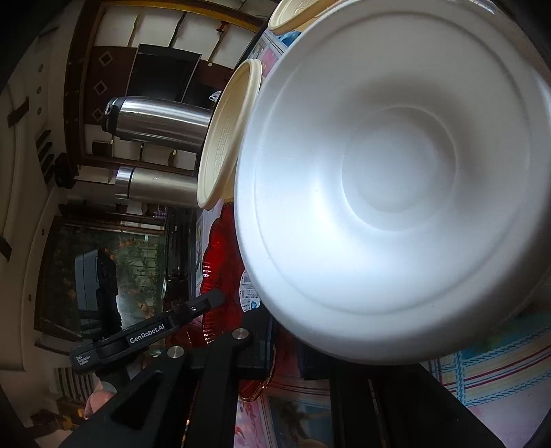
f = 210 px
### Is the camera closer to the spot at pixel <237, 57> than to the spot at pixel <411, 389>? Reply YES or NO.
NO

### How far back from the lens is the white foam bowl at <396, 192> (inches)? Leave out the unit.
2.9

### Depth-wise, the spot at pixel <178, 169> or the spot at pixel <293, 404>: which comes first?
spot at pixel <293, 404>

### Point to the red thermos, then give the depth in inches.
red thermos not found

